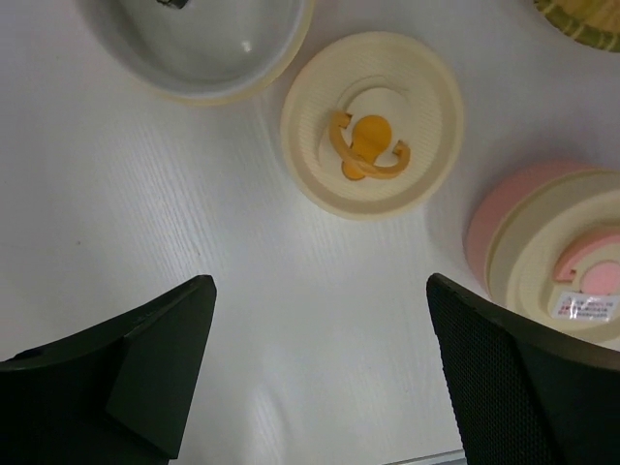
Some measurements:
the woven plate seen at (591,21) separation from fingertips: 8.7 inches
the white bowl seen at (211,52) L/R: left
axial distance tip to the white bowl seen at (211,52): 5.5 inches
